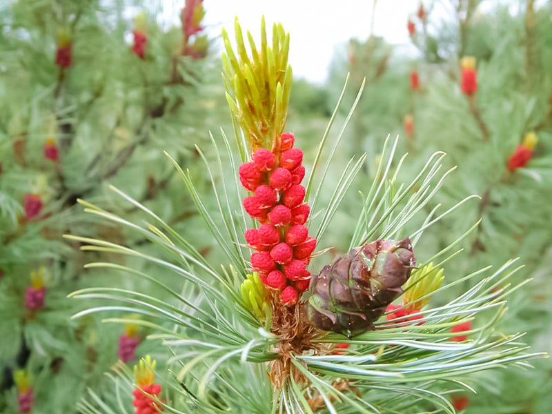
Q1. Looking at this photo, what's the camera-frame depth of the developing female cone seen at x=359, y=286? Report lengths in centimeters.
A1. 21.8 cm

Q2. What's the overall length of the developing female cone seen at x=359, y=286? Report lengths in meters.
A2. 0.039 m

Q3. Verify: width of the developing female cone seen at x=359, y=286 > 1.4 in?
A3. no

